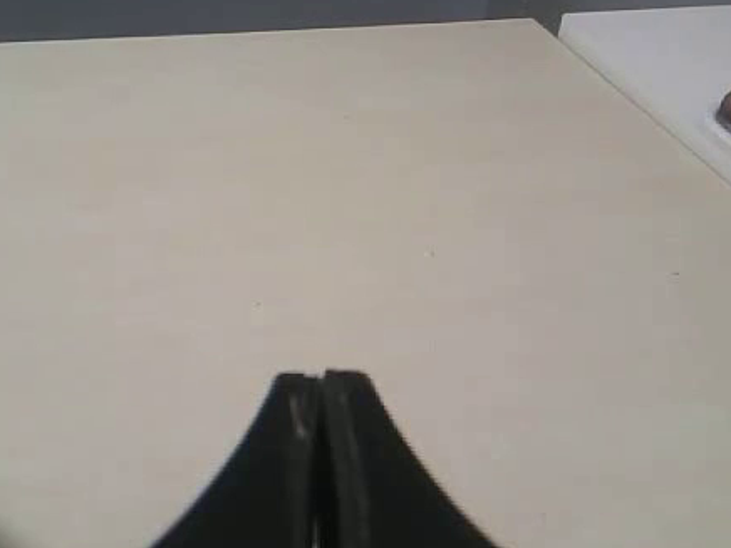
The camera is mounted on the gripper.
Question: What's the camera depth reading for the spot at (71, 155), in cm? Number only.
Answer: 49.2

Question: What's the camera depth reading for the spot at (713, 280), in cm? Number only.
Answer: 43.9

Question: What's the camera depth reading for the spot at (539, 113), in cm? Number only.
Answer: 57.4

